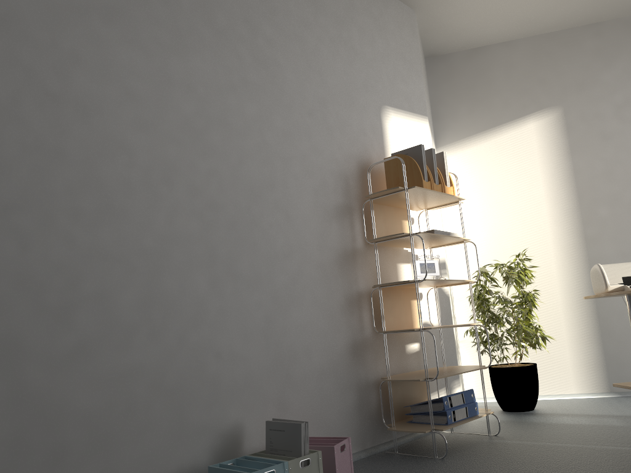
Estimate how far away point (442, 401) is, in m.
2.958
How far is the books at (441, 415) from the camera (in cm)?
299.2
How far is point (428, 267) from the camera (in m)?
3.085
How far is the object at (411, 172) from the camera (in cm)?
319.0
